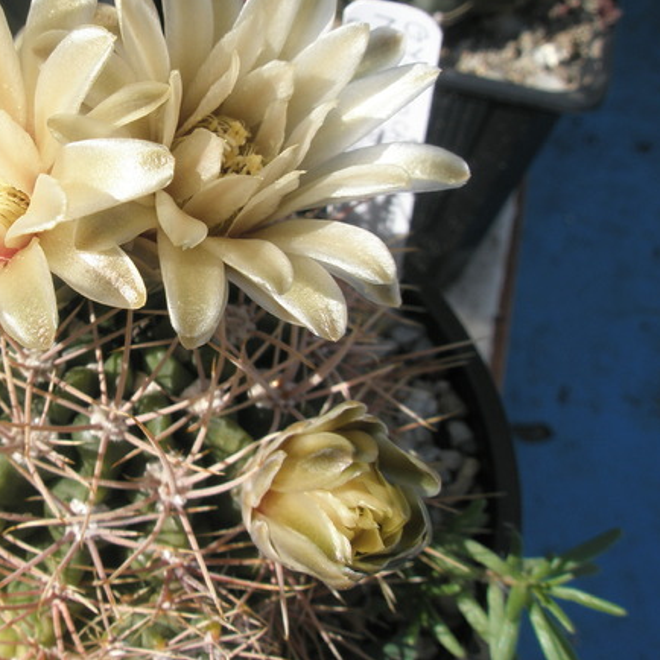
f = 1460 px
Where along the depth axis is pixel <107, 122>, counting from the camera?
Looks like 15.3 centimetres.

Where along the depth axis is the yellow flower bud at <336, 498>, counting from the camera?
Looks like 16.2 centimetres.

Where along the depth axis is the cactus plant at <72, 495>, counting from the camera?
Looks like 18.7 centimetres.

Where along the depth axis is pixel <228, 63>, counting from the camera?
Looks like 16.5 centimetres.

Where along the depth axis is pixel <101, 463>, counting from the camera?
Looks like 18.1 centimetres.

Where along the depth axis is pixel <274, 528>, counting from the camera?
Looks like 16.6 centimetres.

